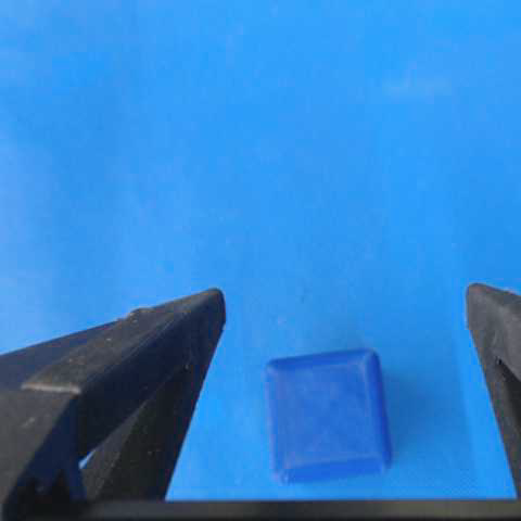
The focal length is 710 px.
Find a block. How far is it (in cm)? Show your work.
Pixel: (327, 414)
Endpoints: (322, 352), (333, 478)
Size in the image = sqrt((333 - 322)^2 + (478 - 352)^2) = 126 px
Physical size: about 4.0 cm
Distance = focal length * physical size / size in the image = 710 * 4.0 / 126 = 22.5 cm
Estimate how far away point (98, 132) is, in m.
0.29
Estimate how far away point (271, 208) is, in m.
0.28
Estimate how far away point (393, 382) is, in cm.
26.2
